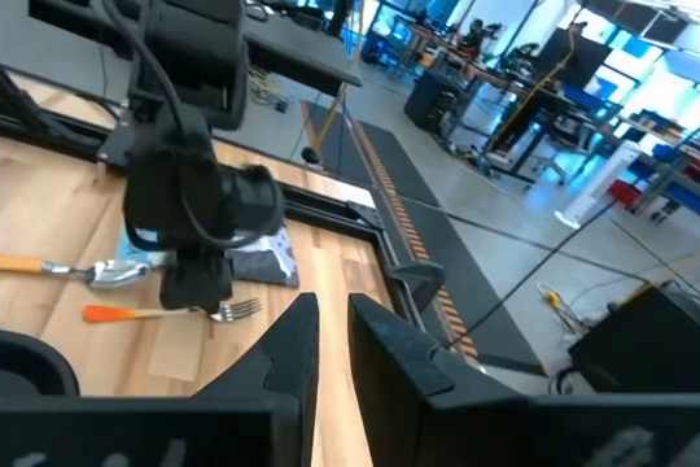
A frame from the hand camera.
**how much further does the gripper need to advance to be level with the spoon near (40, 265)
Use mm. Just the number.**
273

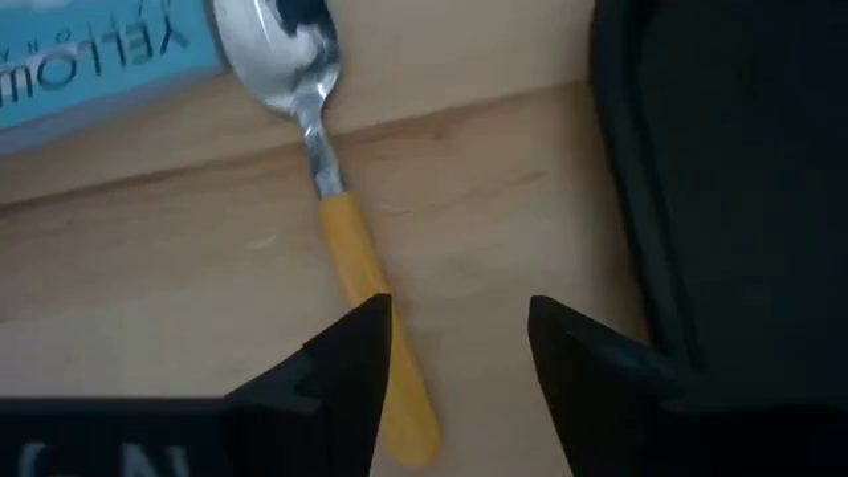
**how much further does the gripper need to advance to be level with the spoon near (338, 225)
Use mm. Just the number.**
42

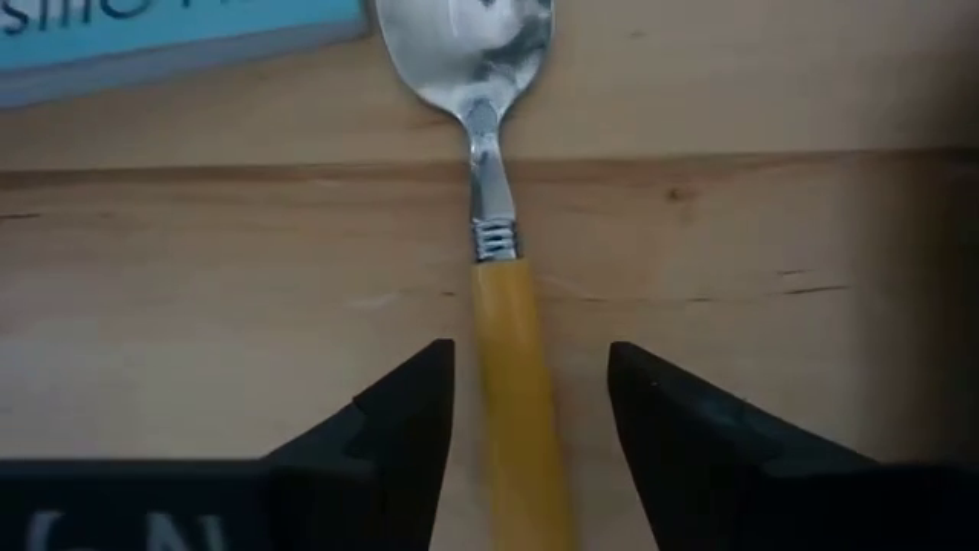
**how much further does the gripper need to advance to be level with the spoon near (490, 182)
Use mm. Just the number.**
11

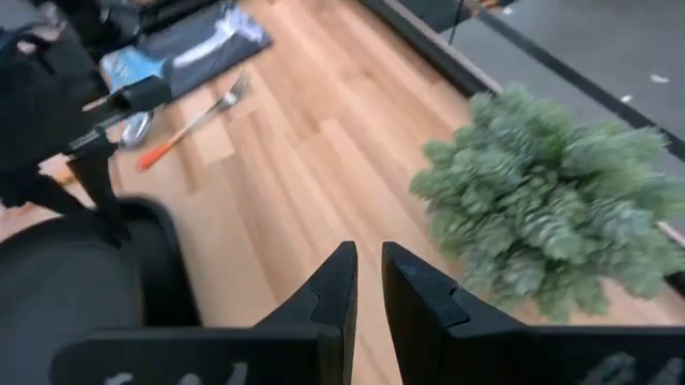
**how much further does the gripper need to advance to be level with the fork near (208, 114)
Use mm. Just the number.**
352

